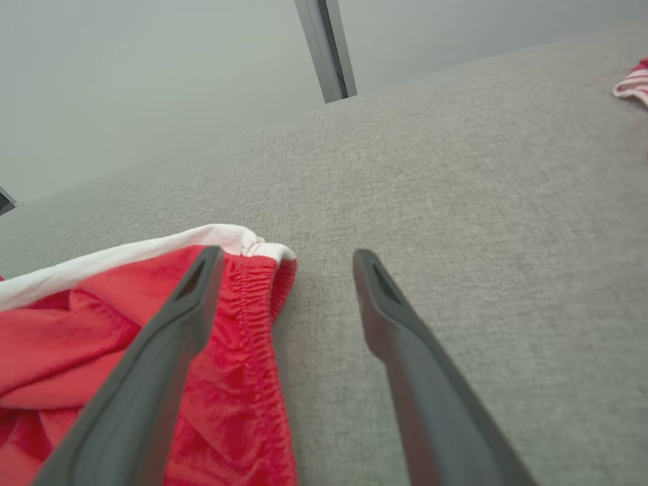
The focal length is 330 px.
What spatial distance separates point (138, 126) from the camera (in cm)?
68.9

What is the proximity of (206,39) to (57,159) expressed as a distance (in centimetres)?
51.5

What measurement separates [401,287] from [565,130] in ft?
0.465

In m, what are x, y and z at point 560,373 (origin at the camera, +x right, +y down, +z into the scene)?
(0.076, 0.042, 0.113)

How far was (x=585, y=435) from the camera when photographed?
0.331ft

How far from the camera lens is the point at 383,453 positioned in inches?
4.36

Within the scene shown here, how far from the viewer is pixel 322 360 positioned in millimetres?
137

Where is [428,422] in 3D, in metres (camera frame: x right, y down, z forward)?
(0.019, 0.034, 0.064)

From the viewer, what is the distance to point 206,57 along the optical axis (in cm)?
59.3

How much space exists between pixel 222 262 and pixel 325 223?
10.5cm

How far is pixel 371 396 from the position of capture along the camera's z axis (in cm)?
12.3

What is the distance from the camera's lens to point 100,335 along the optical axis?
133 mm

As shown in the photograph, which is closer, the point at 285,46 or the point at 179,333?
the point at 179,333

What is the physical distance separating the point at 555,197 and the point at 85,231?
35.7 centimetres

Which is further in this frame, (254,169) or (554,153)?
(254,169)

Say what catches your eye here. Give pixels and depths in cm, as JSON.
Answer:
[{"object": "garment", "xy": [65, 350], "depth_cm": 12.9}]

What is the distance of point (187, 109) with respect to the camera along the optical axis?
661 mm

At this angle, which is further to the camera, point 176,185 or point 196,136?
point 196,136
